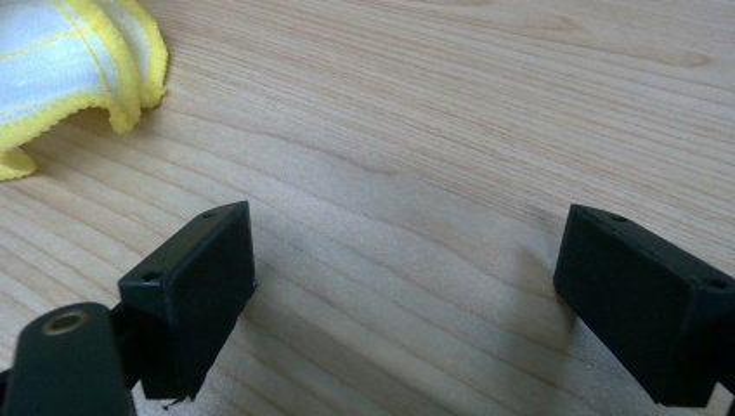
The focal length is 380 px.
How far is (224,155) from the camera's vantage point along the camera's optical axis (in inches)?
4.71

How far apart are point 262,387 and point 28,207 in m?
0.090

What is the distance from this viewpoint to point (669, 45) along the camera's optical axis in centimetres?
14.2

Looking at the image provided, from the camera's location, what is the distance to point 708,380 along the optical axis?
0.060 metres

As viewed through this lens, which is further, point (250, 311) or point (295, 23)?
point (295, 23)

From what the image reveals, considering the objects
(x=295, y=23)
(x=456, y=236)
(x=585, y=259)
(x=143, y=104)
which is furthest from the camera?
(x=295, y=23)

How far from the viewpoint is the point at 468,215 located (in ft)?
0.359

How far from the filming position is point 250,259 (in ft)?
0.284

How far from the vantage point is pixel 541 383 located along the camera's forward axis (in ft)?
0.293

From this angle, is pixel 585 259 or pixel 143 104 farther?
pixel 143 104

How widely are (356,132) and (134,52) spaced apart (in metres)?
0.083

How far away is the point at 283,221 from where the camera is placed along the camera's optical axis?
4.29 inches

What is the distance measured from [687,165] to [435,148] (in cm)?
7.9

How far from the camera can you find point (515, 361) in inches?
3.60

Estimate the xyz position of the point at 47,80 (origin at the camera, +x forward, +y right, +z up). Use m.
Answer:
(0.110, -0.094, 0.037)

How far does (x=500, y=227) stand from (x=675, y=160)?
64 millimetres

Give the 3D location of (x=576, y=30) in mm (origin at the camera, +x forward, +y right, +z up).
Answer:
(146, 82, 69)
